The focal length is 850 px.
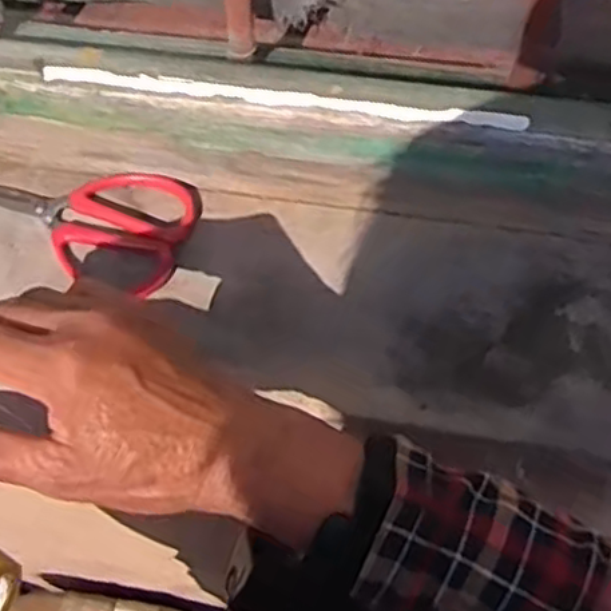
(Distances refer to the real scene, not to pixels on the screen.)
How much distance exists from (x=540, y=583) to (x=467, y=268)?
0.664 ft

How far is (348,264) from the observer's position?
1.581 feet

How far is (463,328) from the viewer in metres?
0.47

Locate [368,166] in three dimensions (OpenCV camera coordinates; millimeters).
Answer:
(34, -76, 463)

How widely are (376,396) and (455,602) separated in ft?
0.47

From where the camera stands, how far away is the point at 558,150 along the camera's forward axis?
17.04 inches

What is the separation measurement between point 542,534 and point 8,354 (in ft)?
0.70

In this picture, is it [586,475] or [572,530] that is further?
[586,475]

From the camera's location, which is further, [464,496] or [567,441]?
[567,441]

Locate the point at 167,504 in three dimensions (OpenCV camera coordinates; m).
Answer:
(-0.052, 0.075, 0.322)

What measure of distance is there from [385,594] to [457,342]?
0.17 meters

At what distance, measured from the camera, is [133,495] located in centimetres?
31.6

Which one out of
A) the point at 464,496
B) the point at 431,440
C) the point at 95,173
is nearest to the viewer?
the point at 464,496

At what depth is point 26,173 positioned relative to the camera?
0.51 metres

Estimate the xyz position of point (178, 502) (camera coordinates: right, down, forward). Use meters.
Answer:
(-0.048, 0.074, 0.320)

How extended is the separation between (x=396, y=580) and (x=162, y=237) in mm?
243

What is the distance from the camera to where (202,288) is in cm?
47.5

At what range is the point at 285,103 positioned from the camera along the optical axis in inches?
17.12

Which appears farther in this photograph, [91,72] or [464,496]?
[91,72]

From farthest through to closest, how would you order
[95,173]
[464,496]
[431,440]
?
[95,173] > [431,440] > [464,496]

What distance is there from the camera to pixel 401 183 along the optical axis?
0.48 metres

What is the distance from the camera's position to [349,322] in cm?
46.7

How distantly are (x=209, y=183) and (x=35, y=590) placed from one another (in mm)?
834
